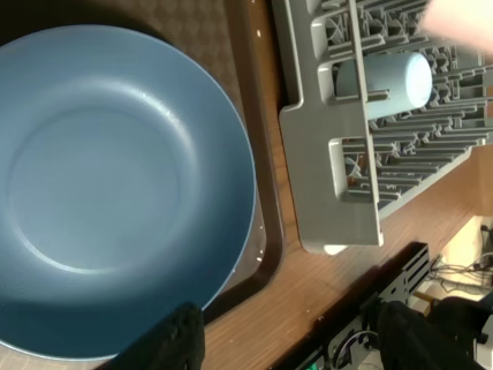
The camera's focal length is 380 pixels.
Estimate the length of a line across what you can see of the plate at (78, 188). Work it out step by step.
Physical size ~ 19.3 cm
Edges: (86, 25), (86, 359)
Apparent size = 359 - 25 = 334 px
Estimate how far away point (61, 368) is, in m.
0.251
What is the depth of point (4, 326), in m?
0.195
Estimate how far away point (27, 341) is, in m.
0.199
